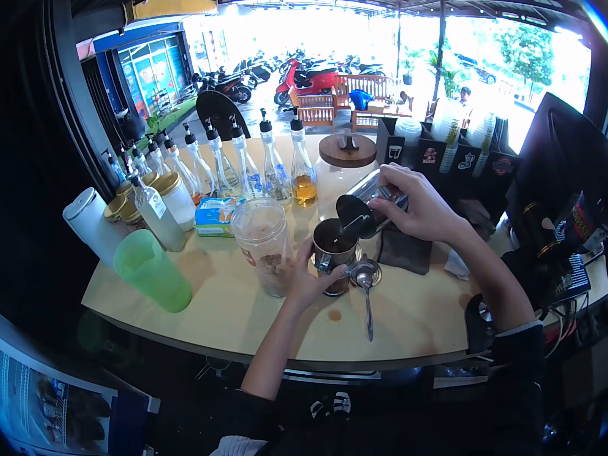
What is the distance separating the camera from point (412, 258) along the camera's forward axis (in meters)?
0.510

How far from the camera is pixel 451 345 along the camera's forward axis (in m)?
0.372

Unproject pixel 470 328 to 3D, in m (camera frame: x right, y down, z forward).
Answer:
(0.369, 0.218, 0.383)

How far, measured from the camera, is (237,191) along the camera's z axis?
64.6cm

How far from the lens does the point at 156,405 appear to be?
0.963 meters

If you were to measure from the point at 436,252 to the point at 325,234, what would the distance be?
12.47 inches

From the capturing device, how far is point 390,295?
1.525ft

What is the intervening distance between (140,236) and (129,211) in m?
0.228

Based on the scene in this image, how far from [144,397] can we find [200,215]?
1355mm

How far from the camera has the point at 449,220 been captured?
0.754ft

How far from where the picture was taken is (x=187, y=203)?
59.6 cm

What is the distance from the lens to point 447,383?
78.1cm

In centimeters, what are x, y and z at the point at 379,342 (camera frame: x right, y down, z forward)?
(14.9, 22.6, 40.4)

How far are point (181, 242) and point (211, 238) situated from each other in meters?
0.100

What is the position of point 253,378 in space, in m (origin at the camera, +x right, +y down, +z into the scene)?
(-0.086, 0.253, 0.328)

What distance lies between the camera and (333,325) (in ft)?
1.432
